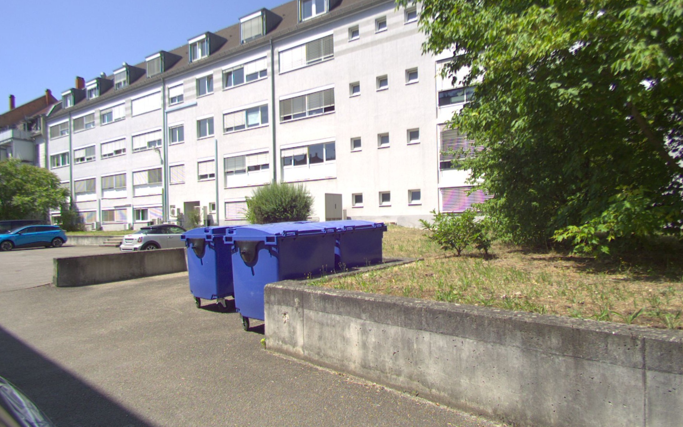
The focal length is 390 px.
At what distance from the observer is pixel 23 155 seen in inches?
1668

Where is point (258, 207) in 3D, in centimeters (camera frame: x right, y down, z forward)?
(-405, -29, 1898)

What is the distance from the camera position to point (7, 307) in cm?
687

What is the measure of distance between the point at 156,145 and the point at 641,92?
38258 millimetres

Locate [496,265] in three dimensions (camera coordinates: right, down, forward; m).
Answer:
(1.98, 0.65, 5.02)

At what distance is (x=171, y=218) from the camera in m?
30.0

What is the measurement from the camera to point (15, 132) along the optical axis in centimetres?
4190

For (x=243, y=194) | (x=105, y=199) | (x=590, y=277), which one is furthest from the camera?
(x=105, y=199)

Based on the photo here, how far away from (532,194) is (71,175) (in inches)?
1770

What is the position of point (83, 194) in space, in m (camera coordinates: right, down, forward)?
(-25.69, -1.82, 38.34)

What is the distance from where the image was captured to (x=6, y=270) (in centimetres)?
1360

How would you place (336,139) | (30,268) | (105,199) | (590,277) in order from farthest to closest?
(105,199) → (336,139) → (30,268) → (590,277)

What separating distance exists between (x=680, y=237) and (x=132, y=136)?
36903 mm

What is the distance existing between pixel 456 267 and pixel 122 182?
4056cm

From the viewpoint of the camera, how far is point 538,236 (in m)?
7.37

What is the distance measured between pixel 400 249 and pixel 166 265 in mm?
6459

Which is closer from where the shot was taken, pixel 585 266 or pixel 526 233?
pixel 585 266

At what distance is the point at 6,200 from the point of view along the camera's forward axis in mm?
34885

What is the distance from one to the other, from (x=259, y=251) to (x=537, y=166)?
476 cm

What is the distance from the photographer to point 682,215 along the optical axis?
174 inches

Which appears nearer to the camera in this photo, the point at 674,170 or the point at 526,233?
the point at 674,170

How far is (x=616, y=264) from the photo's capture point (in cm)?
506

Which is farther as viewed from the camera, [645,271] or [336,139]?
[336,139]
